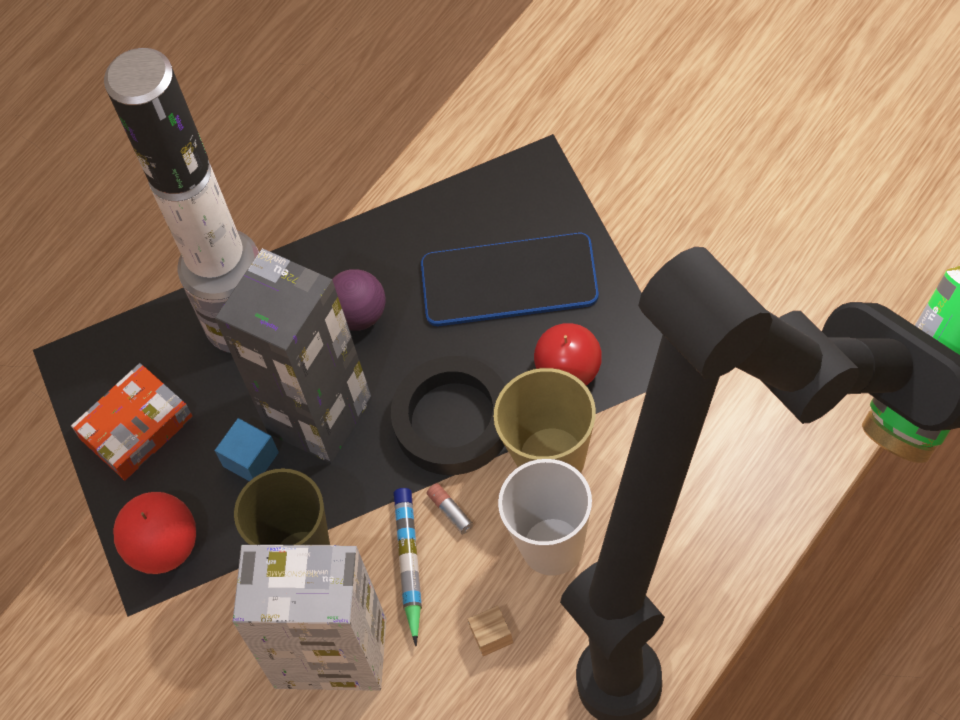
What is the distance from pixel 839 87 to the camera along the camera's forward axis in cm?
181.8

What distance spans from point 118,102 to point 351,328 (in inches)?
14.53

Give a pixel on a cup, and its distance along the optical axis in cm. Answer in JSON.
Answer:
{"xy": [546, 417], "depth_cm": 165.9}

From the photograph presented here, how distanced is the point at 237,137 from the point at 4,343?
47.0 centimetres

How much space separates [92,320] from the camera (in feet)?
8.980

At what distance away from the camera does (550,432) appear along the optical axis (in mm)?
1672

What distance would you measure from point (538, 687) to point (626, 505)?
14.24 inches

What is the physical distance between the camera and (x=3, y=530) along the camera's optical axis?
2593mm

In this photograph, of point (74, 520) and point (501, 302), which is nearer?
point (501, 302)

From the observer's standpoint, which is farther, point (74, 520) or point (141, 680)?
point (74, 520)

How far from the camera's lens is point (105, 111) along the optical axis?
2912 mm

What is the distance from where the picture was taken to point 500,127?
183.5 centimetres

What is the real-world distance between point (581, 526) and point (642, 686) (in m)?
0.139

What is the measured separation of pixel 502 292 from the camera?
1.739 m

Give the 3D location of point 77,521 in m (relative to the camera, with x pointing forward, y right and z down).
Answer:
(2.588, -0.556, 0.223)

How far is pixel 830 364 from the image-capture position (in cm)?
126.3

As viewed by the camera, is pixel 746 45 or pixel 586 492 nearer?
pixel 586 492

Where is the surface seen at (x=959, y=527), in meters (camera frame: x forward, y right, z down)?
(2.459, 0.629, 0.220)

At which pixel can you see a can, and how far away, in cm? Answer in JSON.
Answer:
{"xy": [202, 227], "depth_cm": 158.2}
